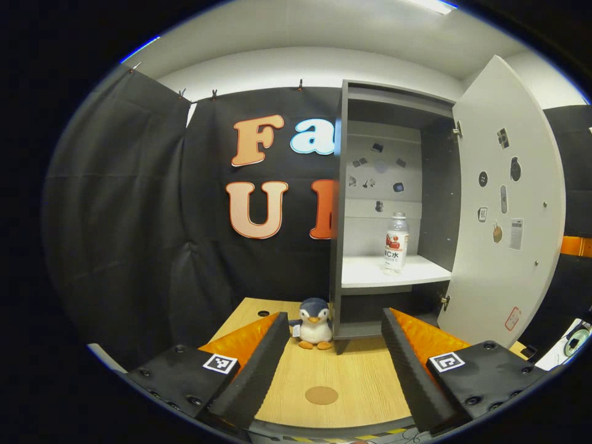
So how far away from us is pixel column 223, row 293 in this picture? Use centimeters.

About 106.3cm.

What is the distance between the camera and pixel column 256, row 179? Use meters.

About 0.969m.

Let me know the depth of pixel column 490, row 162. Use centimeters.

About 28.5cm.

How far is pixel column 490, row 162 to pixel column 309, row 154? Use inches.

About 31.6in.

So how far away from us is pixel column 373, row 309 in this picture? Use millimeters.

About 603mm.

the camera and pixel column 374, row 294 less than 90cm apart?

Yes.

